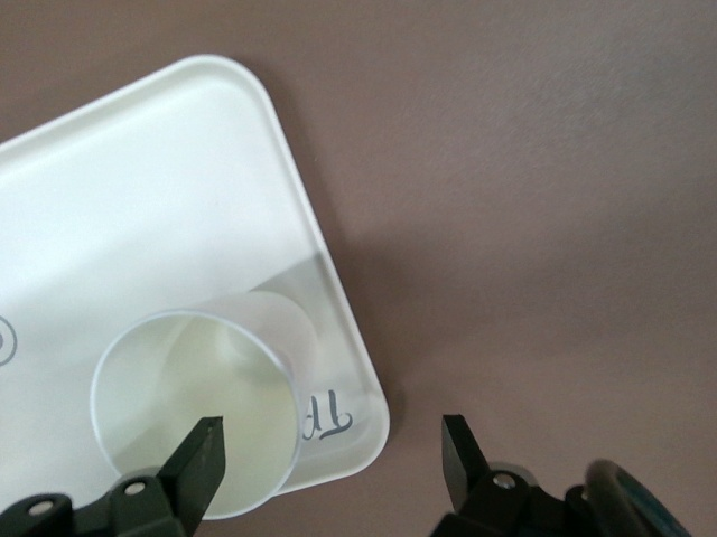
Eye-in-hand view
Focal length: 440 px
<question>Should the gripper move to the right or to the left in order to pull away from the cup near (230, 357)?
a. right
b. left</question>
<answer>a</answer>
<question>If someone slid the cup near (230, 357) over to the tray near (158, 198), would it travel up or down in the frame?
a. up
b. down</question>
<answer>a</answer>
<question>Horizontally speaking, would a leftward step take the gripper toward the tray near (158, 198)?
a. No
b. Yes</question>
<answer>b</answer>
